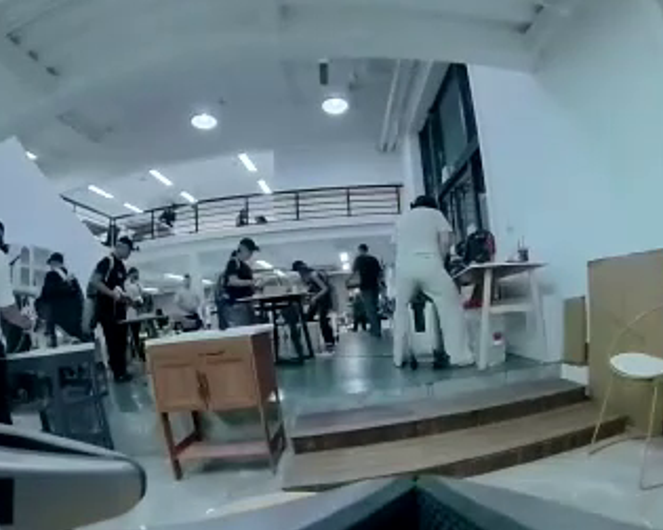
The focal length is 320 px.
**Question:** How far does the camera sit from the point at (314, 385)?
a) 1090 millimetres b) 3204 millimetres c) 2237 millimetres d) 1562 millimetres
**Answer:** c)

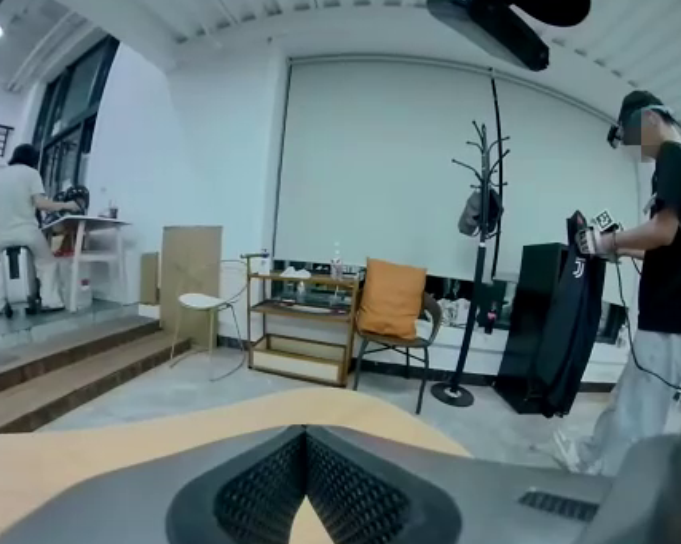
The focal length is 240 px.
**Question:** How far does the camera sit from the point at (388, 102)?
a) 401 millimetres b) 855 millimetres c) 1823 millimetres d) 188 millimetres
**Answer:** c)

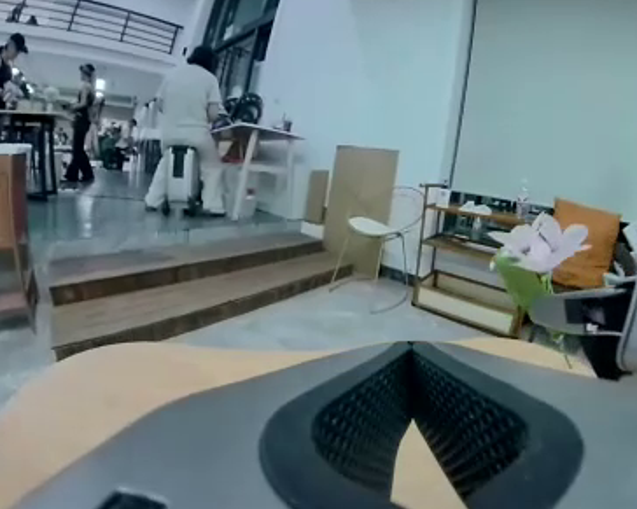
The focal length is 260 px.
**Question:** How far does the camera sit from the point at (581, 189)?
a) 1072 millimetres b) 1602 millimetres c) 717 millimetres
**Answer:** a)

